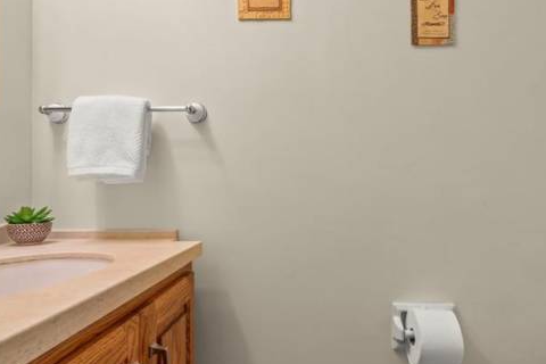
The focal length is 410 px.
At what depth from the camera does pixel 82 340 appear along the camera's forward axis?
0.60 meters

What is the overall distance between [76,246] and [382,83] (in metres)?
0.93

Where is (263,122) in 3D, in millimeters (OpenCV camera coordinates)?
(-23, -172, 1207)

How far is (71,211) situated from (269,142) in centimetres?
61

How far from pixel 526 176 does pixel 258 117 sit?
2.57ft

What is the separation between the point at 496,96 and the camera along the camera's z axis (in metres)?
1.13

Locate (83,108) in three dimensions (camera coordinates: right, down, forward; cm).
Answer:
(-51, -20, 119)

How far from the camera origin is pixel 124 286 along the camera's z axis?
68 cm

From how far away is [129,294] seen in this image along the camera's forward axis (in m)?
0.70

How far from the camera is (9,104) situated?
1.22 m

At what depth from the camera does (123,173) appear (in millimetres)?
1142

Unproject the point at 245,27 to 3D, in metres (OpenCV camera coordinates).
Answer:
(-0.07, -0.44, 1.22)

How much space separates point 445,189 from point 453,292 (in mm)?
298

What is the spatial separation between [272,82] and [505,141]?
0.69 m

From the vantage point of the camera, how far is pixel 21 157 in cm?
126

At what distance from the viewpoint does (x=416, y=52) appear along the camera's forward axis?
3.78 ft

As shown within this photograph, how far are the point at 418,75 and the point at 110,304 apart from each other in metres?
0.96

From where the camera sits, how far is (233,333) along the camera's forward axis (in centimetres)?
121
